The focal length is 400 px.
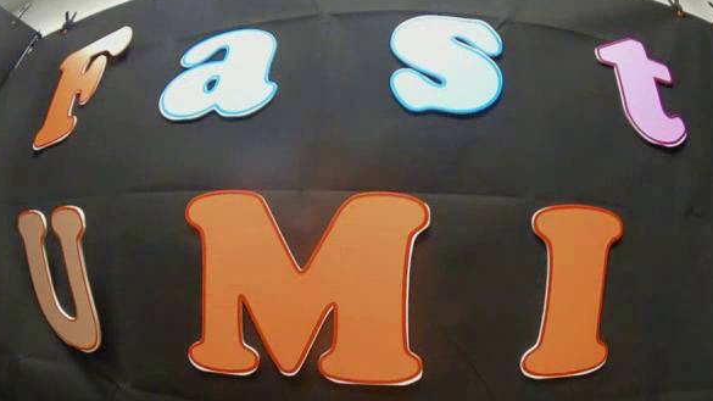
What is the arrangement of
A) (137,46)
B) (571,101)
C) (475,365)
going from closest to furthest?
(475,365) → (571,101) → (137,46)

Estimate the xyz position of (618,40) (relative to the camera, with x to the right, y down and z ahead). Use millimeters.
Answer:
(508, -398, 600)

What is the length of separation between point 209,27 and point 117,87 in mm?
215

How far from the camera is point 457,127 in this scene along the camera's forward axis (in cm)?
54.6

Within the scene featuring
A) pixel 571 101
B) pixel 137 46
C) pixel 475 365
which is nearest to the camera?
pixel 475 365

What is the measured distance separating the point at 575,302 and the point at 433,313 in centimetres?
21.0

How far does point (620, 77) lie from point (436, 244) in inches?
19.99

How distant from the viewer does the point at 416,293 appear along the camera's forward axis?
0.493 m

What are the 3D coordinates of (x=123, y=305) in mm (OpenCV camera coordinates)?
(-384, 174, 535)

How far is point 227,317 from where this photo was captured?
1.681ft

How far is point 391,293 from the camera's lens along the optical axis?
49.3cm

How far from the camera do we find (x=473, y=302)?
1.597 ft

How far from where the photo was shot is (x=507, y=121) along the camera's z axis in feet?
1.787

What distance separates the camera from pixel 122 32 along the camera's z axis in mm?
673

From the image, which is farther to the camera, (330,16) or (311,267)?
(330,16)

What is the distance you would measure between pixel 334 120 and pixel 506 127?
0.251 m

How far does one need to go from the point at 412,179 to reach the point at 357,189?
0.249 feet

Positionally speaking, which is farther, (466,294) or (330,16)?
(330,16)

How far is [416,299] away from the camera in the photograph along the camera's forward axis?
1.614ft

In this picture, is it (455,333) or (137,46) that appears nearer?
(455,333)

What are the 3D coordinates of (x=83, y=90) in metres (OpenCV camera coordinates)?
(-0.563, -0.287, 0.640)

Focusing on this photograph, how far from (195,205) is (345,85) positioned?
302 mm

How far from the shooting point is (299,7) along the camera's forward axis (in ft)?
2.150
